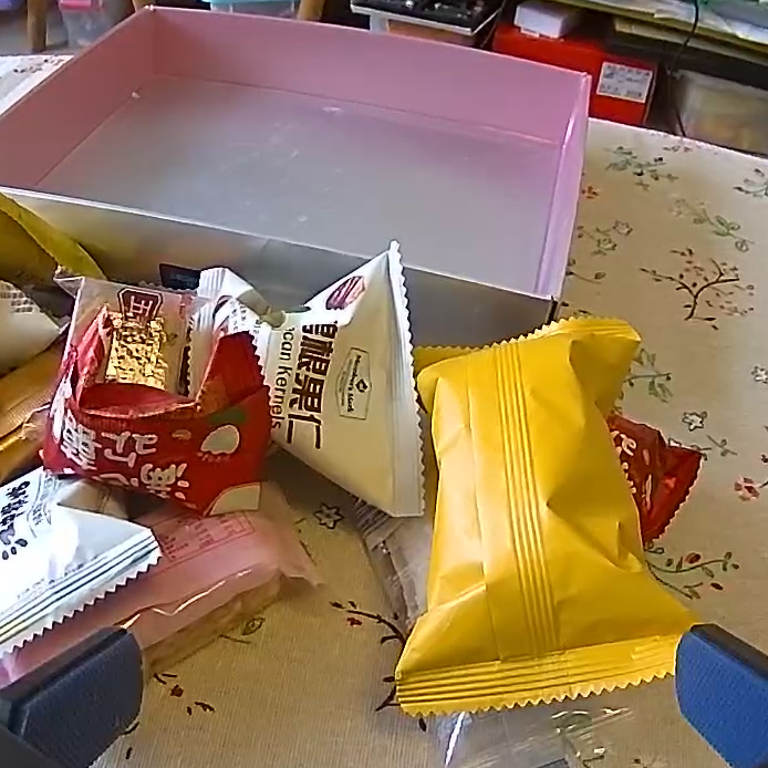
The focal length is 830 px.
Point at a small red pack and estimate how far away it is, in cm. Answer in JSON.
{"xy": [123, 425], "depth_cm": 19.0}
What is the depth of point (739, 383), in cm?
31.3
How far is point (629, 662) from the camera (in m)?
0.176
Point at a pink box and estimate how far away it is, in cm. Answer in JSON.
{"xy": [277, 151], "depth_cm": 38.4}
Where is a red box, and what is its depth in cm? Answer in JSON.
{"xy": [621, 91], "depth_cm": 103.2}
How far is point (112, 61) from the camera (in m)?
0.385
